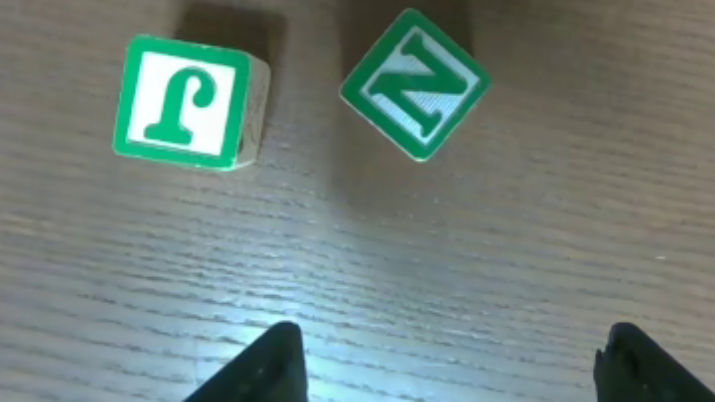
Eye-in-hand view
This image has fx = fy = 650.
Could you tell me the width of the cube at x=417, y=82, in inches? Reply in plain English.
In reality, the cube at x=417, y=82 is 1.1 inches wide.

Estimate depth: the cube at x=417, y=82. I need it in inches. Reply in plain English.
The cube at x=417, y=82 appears at a camera distance of 6.5 inches.

